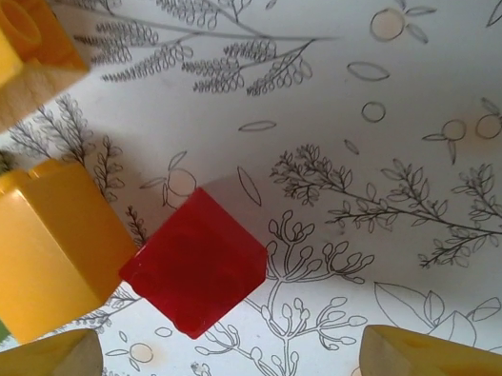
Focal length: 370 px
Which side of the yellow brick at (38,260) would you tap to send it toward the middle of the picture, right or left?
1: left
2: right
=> 1
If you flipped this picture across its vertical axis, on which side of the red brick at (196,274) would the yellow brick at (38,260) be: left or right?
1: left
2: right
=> 2
